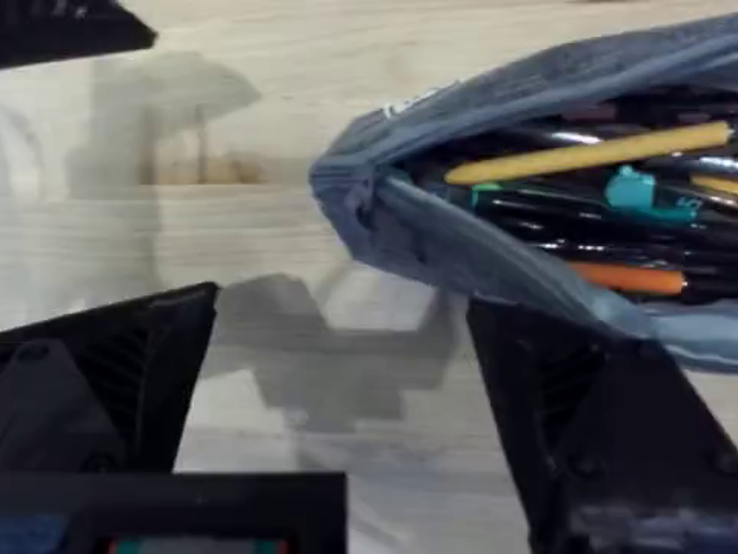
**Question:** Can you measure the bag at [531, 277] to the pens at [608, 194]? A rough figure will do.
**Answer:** 3in

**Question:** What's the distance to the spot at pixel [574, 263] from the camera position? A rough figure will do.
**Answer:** 10in

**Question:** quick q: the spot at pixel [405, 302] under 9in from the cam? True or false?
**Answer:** False

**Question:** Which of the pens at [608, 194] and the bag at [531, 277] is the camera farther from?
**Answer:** The pens

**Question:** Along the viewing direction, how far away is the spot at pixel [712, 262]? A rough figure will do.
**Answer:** 10in

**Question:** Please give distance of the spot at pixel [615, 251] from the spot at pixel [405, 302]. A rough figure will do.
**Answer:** 4in

